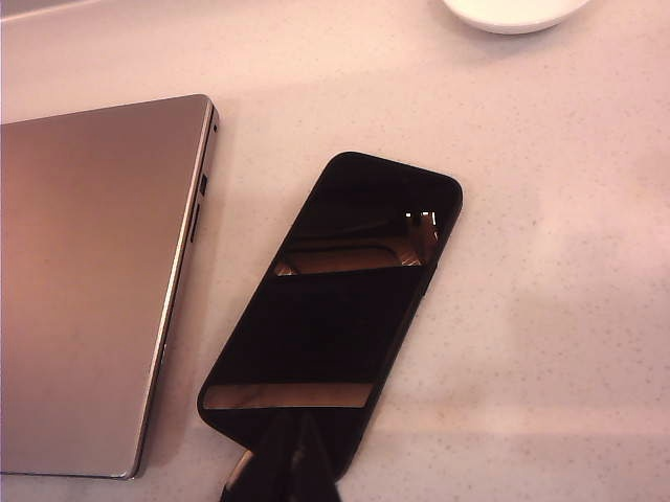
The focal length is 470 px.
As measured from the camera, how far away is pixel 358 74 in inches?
12.60

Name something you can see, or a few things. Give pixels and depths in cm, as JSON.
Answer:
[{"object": "table", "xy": [566, 272], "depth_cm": 22.9}, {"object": "phone", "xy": [335, 313], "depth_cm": 23.5}, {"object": "laptop", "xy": [94, 272], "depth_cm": 26.7}]

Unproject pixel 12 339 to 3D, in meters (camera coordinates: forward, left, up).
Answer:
(0.258, 0.178, -0.049)

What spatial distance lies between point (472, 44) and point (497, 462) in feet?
0.82

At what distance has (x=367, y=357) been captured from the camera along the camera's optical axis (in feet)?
0.73

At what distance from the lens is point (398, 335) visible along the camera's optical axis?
8.82 inches

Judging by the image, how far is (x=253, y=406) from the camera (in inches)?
8.80

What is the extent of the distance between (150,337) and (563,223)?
8.49 inches

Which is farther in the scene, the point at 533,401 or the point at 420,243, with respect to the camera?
the point at 420,243

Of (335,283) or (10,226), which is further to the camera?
(10,226)

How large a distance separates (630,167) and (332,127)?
169 millimetres

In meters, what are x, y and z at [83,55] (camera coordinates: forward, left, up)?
(0.402, 0.217, 0.163)

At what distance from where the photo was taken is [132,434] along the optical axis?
219mm

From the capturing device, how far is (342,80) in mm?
321

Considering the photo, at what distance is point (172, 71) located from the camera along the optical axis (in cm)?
36.6

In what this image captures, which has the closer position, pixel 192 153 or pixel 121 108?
pixel 192 153

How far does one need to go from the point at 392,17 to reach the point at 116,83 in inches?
8.55

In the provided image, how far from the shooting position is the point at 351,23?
0.34m
